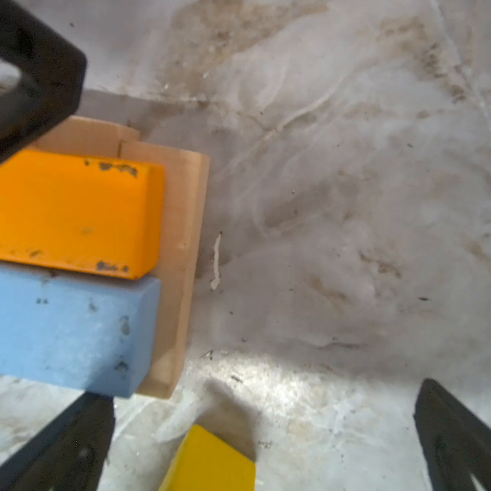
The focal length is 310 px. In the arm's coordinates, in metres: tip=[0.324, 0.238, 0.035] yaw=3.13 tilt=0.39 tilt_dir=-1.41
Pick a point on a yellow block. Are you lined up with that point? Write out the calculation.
Yellow block: at (210, 466)
Where the gripper would land: (265, 365)
Offset right in the picture ≈ -0.018 m
Offset up in the picture ≈ -0.026 m
Picture right, in the arm's axes = (cos(yaw), sin(yaw)) = (cos(3.13), sin(3.13)) = (-1.000, 0.012)
Picture up, in the arm's axes = (-sin(yaw), cos(yaw)) = (-0.012, -1.000)
Move = offset right × picture right + offset up × picture up = -0.018 × (-1.000, 0.012) + (-0.026) × (-0.012, -1.000) = (0.018, 0.026) m
Target = tip + move = (0.324, 0.238) + (0.018, 0.026) = (0.342, 0.264) m
Distance to move = √(0.018² + 0.026²) = 0.032 m
Lined up (within 0.02 m)? 0.032 ≥ 0.02, so no
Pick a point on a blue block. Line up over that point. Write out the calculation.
Blue block: at (35, 324)
Where the gripper would land: (265, 365)
Offset right in the picture ≈ -0.059 m
Offset up in the picture ≈ 0.025 m
Picture right, in the arm's axes = (cos(yaw), sin(yaw)) = (cos(3.13), sin(3.13)) = (-1.000, 0.012)
Picture up, in the arm's axes = (-sin(yaw), cos(yaw)) = (-0.012, -1.000)
Move = offset right × picture right + offset up × picture up = -0.059 × (-1.000, 0.012) + 0.025 × (-0.012, -1.000) = (0.059, -0.026) m
Target = tip + move = (0.324, 0.238) + (0.059, -0.026) = (0.383, 0.212) m
Distance to move = √(0.059² + (-0.026)²) = 0.064 m
Lined up already (within 0.02 m)? 0.064 ≥ 0.02, so no
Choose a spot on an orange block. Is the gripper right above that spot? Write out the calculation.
Orange block: at (45, 209)
Where the gripper would land: (265, 365)
Offset right in the picture ≈ -0.055 m
Offset up in the picture ≈ 0.054 m
Picture right, in the arm's axes = (cos(yaw), sin(yaw)) = (cos(3.13), sin(3.13)) = (-1.000, 0.012)
Picture up, in the arm's axes = (-sin(yaw), cos(yaw)) = (-0.012, -1.000)
Move = offset right × picture right + offset up × picture up = -0.055 × (-1.000, 0.012) + 0.054 × (-0.012, -1.000) = (0.054, -0.055) m
Target = tip + move = (0.324, 0.238) + (0.054, -0.055) = (0.378, 0.183) m
Distance to move = √(0.054² + (-0.055)²) = 0.077 m
Lined up (within 0.02 m)? 0.077 ≥ 0.02, so no
